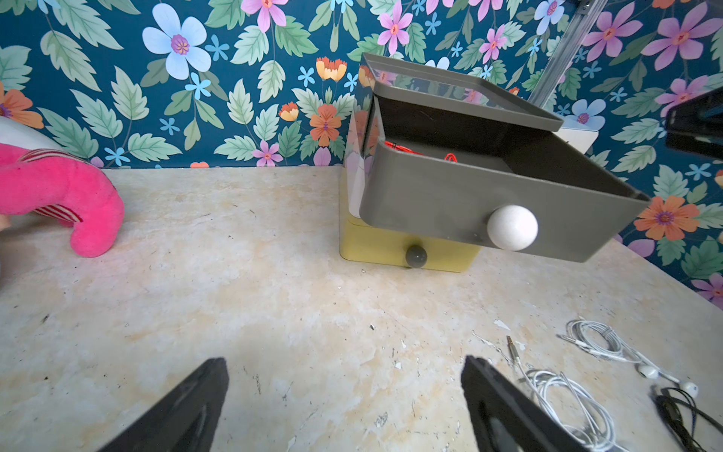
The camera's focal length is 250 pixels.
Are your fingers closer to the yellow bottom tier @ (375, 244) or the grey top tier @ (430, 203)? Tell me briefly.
closer: the grey top tier
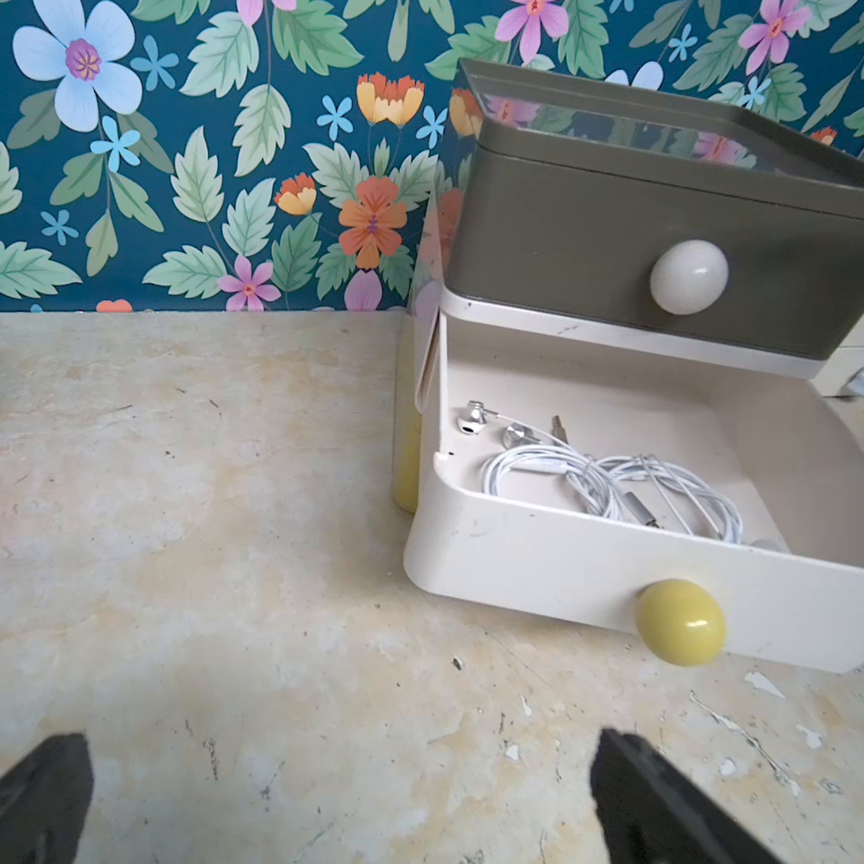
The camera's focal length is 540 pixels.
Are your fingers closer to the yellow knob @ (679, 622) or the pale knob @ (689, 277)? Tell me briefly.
closer: the yellow knob
